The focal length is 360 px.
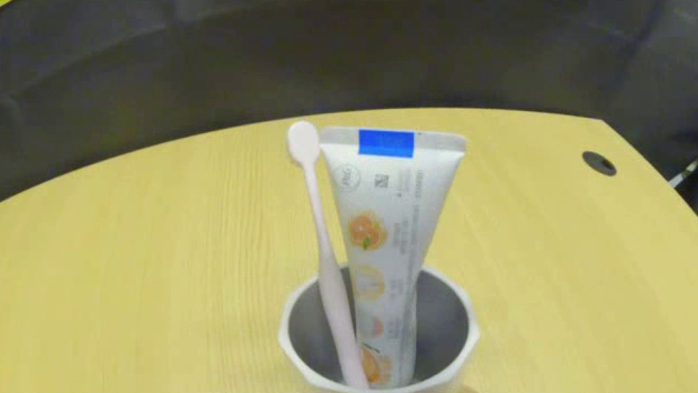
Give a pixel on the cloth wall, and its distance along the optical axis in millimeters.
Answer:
(362, 21), 401 millimeters

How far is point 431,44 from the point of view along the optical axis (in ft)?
1.414

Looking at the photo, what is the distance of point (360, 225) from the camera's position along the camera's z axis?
119mm

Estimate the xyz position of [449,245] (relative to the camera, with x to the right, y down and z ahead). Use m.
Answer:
(0.087, 0.047, 0.296)

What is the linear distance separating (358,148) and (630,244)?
14.39 inches

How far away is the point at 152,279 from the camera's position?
276 mm

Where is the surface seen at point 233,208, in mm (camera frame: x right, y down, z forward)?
(-114, 9, 342)

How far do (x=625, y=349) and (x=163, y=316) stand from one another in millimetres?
394

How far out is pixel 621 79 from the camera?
18.13 inches

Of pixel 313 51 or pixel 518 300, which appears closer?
pixel 518 300

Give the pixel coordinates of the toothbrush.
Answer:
[327, 243]

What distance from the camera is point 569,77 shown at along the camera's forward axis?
1.540ft

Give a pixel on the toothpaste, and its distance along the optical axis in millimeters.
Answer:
(387, 232), 117 millimeters

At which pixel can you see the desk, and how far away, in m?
(118, 343), 0.225 m

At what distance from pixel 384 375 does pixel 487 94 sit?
48.6cm

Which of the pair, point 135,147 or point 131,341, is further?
point 135,147

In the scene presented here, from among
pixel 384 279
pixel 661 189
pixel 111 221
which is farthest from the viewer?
pixel 661 189

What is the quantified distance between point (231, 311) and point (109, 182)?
0.306 metres

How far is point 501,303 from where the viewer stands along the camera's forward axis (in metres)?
0.249

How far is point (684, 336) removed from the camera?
0.207m

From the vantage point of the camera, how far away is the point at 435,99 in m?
0.498
